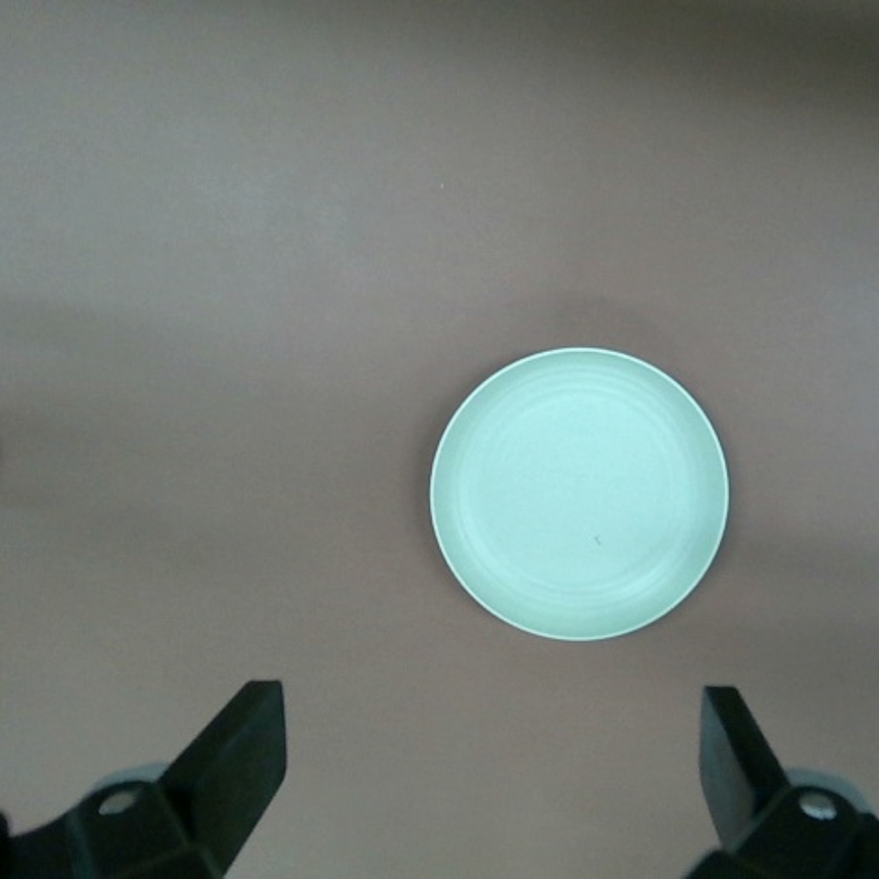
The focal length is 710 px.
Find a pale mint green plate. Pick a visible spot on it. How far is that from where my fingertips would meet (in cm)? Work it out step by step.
Where the fingertips would meet: pixel (499, 700), depth: about 16.4 cm
Pale mint green plate: pixel (581, 484), depth: about 55.5 cm
Ahead = object depth - fingertip depth = 55.5 - 16.4 = 39.1 cm
Right of the fingertips: about 3.8 cm
Down from the fingertips: about -2.7 cm
Straight-line distance = sqrt(ahead^2 + right^2 + down^2) = sqrt(39.1^2 + 3.8^2 + (-2.7)^2) = 39.4 cm
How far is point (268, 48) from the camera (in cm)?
53.0
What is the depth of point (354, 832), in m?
0.598
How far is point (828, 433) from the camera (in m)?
0.550
